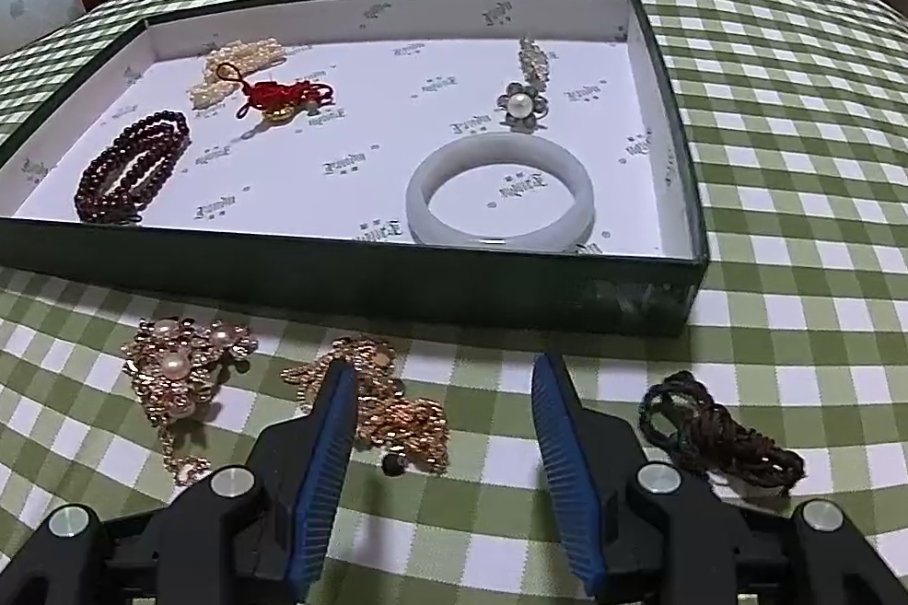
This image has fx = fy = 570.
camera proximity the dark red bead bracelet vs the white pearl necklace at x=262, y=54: The dark red bead bracelet
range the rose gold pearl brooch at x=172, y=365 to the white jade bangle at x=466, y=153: 5.4 inches
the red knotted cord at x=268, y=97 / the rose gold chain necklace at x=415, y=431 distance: 7.4 inches
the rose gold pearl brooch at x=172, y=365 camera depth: 6.0 inches
